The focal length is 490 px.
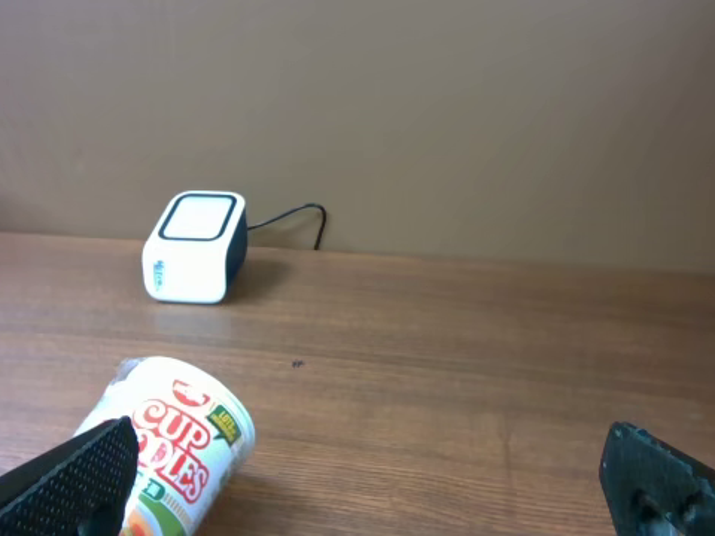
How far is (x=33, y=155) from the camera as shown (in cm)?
64.7

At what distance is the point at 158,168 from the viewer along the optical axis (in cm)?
63.1

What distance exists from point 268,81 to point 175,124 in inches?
5.30

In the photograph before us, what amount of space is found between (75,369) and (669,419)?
1.586 ft

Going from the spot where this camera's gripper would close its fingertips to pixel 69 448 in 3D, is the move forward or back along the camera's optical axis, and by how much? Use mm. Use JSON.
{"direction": "back", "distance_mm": 17}

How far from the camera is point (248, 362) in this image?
42.6cm

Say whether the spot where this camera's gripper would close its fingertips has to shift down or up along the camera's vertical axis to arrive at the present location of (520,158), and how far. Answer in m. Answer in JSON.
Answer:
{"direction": "up", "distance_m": 0.163}

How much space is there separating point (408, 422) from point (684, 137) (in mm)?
451

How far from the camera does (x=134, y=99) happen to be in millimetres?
594

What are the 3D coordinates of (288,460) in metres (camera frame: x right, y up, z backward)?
(-0.046, -0.131, -0.328)

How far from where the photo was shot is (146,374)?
0.873 feet

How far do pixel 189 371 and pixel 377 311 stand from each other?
25.9 cm

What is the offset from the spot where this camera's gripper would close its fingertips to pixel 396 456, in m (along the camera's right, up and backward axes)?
(0.025, -0.094, -0.235)

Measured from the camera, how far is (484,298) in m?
0.53

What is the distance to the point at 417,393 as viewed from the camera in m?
0.39

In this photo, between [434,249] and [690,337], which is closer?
[690,337]

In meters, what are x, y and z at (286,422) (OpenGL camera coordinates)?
(-0.052, -0.114, -0.360)

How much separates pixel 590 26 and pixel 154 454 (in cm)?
54.7

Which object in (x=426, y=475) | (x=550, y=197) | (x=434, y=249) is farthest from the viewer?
(x=434, y=249)

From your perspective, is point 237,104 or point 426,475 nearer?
point 426,475

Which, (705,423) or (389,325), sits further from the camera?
(389,325)

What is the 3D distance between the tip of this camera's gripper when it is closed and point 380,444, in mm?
261

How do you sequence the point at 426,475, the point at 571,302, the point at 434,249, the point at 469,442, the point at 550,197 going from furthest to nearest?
the point at 434,249
the point at 550,197
the point at 571,302
the point at 469,442
the point at 426,475

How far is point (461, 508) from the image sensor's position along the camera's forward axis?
11.56 inches

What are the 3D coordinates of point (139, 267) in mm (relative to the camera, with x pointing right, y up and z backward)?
(-266, 1, -595)

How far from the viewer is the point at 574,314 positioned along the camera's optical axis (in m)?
0.50

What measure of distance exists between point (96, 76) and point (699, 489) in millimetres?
689
